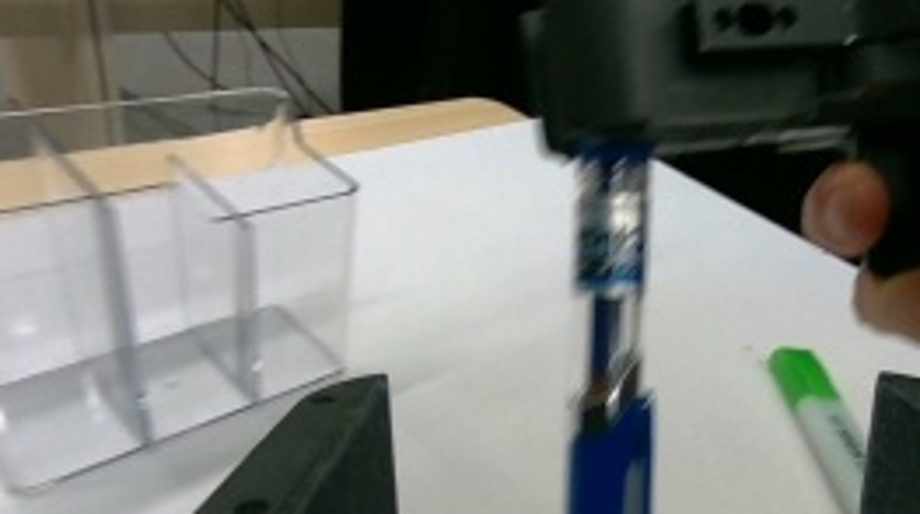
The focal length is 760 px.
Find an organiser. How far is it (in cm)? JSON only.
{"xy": [131, 229], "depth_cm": 22.0}
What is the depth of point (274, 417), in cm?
29.6
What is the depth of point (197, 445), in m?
0.279
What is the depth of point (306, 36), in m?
1.627
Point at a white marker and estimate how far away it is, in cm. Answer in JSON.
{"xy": [802, 379], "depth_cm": 37.3}
